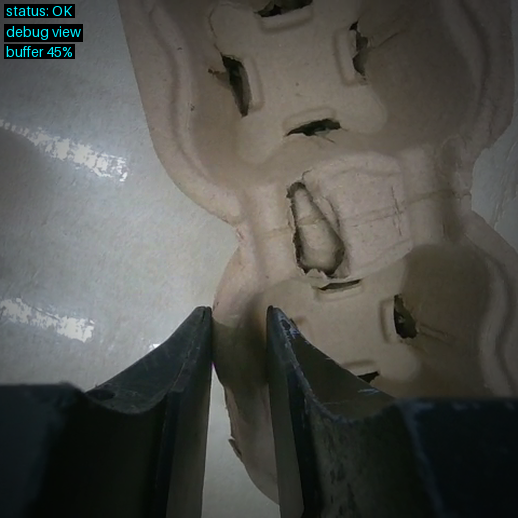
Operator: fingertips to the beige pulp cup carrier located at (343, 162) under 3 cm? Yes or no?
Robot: no
